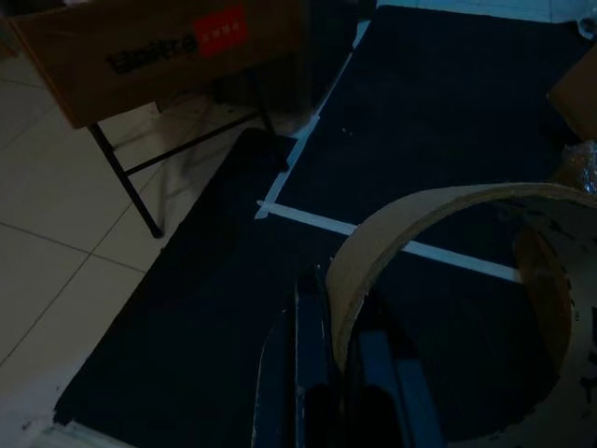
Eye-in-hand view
The surface at (x=189, y=332) appears at a camera distance of 32 inches.
Seen from the camera, the surface at (x=434, y=287) lies at a depth of 33 inches.
Seen from the camera, the surface at (x=427, y=306) lies at a depth of 32 inches.
The depth at the surface at (x=263, y=25) is 28 inches.
